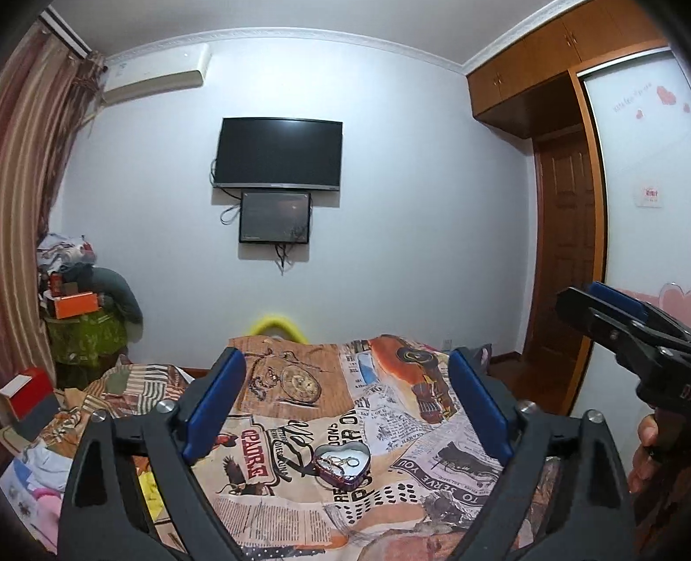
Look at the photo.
Question: Any idea how far point (445, 431) is from point (276, 342), in meters?
Answer: Straight line: 0.61 m.

Question: Please tell me the depth of point (351, 69) as seen from the camera. (Unit: meters)
Answer: Maybe 1.44 m.

Question: how much farther is point (420, 161) compared to point (192, 281)
(Unit: meters)
Answer: Approximately 0.22 m.

Question: What's the camera's distance to point (445, 431), in meters?
Answer: Maybe 0.48 m.

Question: Can you tell if point (297, 225) is closer to the camera than point (276, 342)?
Answer: No

Question: Point (492, 99) — depth, in meters?
Answer: Estimated at 1.41 m.

Question: Tell me the distance between point (351, 69) and point (192, 281). (Unit: meters)
Answer: My estimate is 1.74 m.

